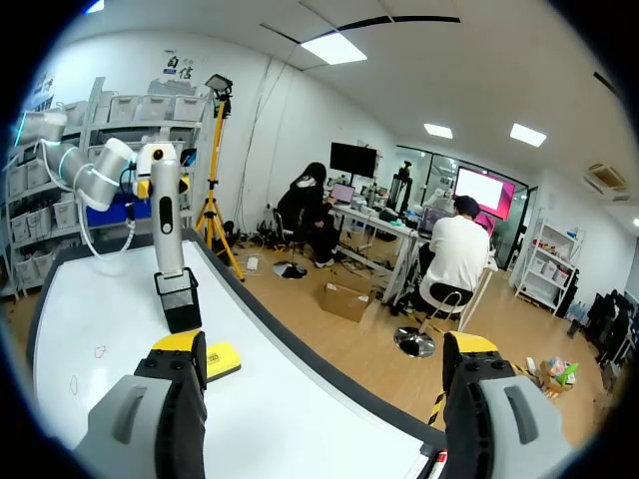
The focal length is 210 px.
Pixel (257, 194) lies at roughly 9 feet from the camera.
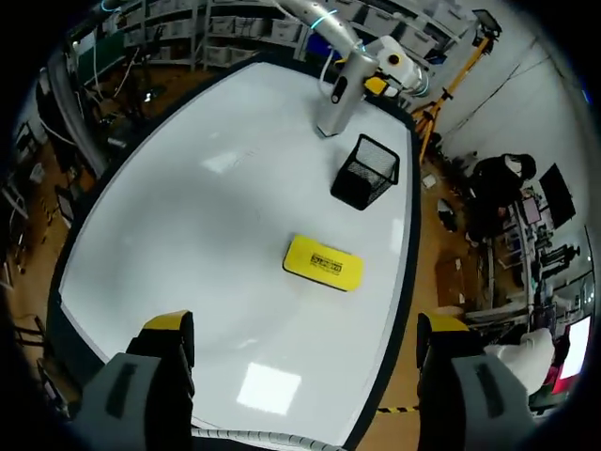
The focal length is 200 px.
Pixel (274, 277) lies at roughly 1 foot from the camera.
